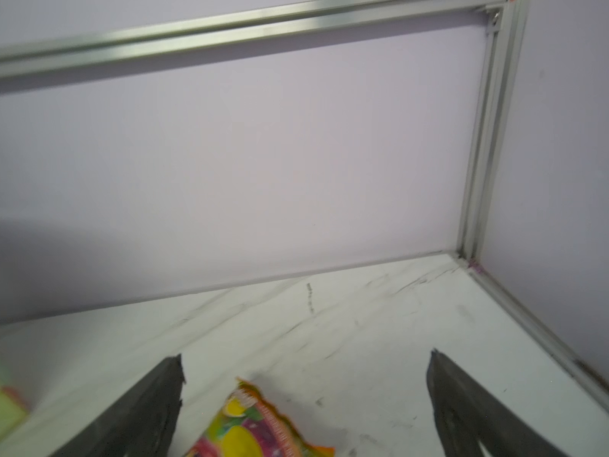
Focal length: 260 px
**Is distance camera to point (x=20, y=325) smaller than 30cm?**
no

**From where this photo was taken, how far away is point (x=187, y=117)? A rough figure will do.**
39cm

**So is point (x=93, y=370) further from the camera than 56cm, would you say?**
no

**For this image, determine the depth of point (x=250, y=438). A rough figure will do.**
24cm

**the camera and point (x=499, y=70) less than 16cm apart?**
no

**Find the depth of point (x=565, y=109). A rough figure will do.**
32cm

